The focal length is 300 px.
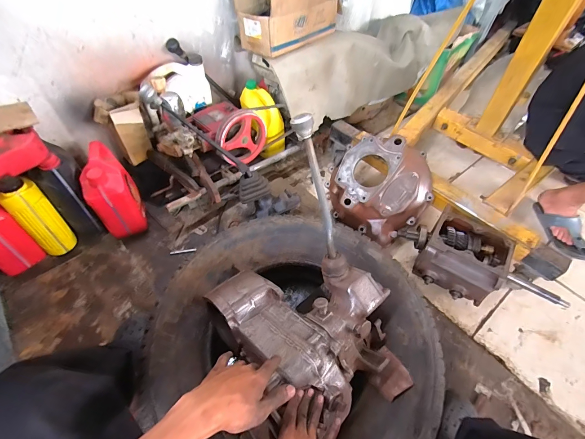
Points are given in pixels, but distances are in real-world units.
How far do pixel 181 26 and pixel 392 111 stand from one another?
3.349ft

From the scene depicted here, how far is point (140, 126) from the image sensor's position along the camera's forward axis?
999 mm

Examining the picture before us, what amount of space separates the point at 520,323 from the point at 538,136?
0.674 m

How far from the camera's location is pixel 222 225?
108.4 cm

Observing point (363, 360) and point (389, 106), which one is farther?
point (389, 106)

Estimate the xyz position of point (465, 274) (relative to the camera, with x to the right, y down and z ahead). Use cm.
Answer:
(46.9, 14.9, 81.8)

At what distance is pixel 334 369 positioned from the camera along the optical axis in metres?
0.565

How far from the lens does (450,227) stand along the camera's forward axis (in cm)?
90.1

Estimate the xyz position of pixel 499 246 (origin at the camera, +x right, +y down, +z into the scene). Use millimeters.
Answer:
(588, 76, 858)

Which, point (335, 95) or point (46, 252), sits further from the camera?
point (335, 95)

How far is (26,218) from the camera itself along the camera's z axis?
854 mm

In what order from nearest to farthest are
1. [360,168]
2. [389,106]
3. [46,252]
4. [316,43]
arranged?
[46,252], [316,43], [360,168], [389,106]

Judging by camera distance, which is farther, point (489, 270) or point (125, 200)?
point (125, 200)

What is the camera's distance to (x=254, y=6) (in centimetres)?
104.2

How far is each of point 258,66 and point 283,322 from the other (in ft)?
3.154

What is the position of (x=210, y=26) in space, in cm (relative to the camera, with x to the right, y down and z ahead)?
(-28.3, -66.4, 104.1)

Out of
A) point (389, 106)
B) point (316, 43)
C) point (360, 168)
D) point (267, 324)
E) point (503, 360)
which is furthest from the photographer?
point (389, 106)

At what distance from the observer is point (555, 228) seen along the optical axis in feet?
3.629

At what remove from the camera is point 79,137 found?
101.6cm

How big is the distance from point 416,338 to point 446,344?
0.736 ft

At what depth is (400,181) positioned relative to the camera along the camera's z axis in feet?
3.094

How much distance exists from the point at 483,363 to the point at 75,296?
1.197 metres

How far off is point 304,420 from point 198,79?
41.47 inches
